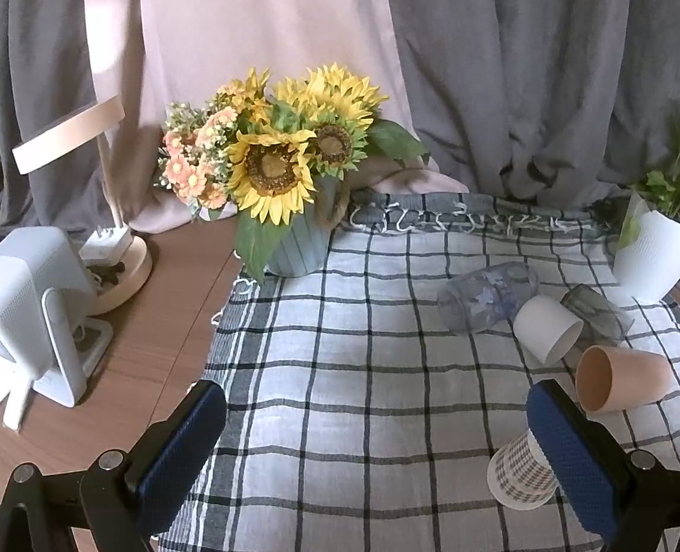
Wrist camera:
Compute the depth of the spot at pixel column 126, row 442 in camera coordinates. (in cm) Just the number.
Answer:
33.0
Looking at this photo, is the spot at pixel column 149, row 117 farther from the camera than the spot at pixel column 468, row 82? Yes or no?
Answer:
yes
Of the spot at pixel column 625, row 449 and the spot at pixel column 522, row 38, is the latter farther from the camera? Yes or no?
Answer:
yes
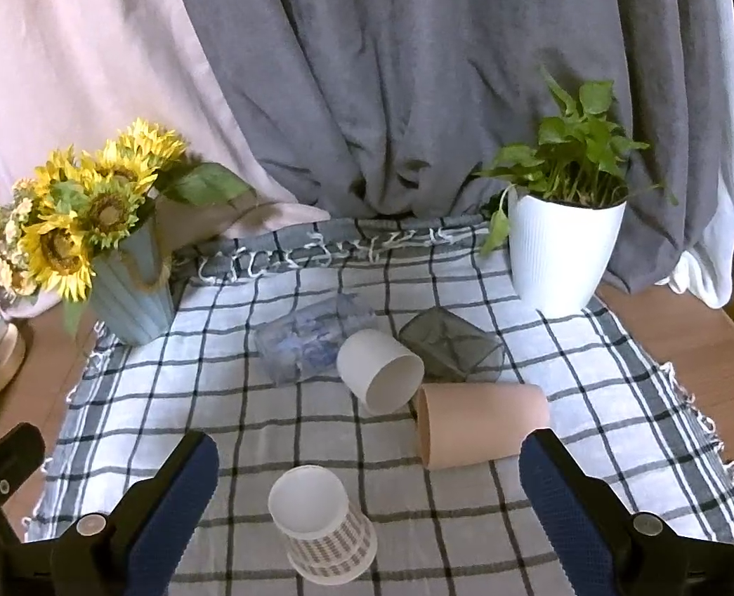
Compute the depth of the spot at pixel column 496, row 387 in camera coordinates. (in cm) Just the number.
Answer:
35.1
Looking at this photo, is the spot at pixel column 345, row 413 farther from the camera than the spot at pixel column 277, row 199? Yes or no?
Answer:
no
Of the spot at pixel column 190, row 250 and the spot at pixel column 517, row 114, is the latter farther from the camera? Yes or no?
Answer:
no
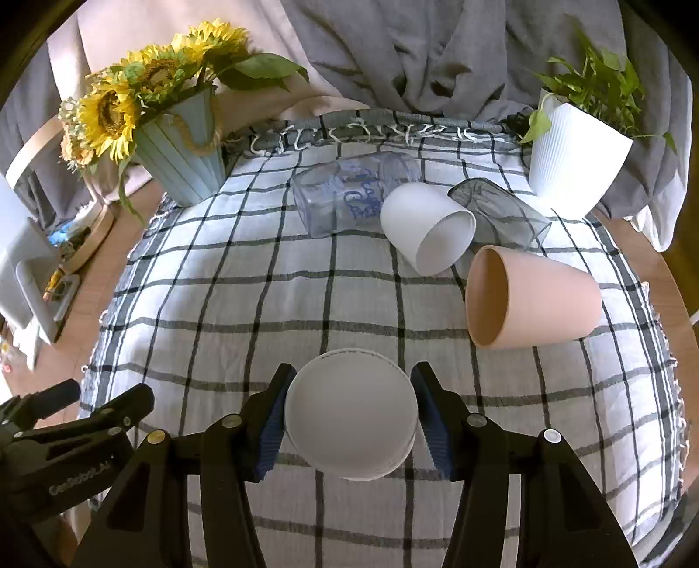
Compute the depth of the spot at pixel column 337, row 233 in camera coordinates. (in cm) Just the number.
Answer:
27.1
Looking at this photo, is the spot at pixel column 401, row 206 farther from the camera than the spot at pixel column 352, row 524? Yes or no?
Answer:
yes
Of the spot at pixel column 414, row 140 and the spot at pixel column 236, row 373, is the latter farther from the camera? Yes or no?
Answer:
no
